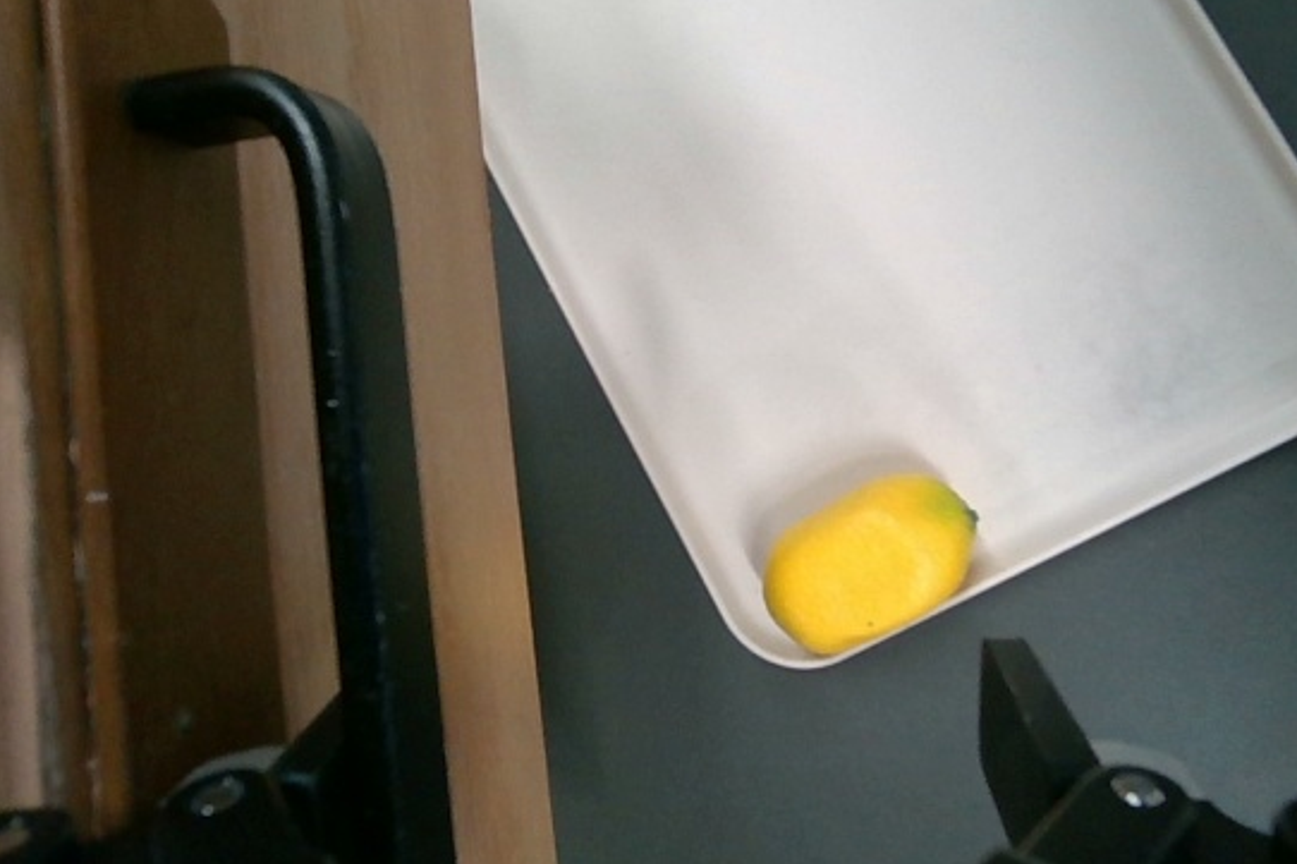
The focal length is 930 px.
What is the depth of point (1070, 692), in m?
0.352
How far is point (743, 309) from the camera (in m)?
0.378
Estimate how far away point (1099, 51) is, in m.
0.347
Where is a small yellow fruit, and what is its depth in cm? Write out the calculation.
Pixel: (869, 558)
Edges: (773, 618), (967, 510)
Size in pixels = √((967 − 773)² + (618 − 510)²) = 222 px
True size ≈ 8.1 cm
Depth = focal length × true size / size in pixels = 930 × 8.1 / 222 = 33.9 cm
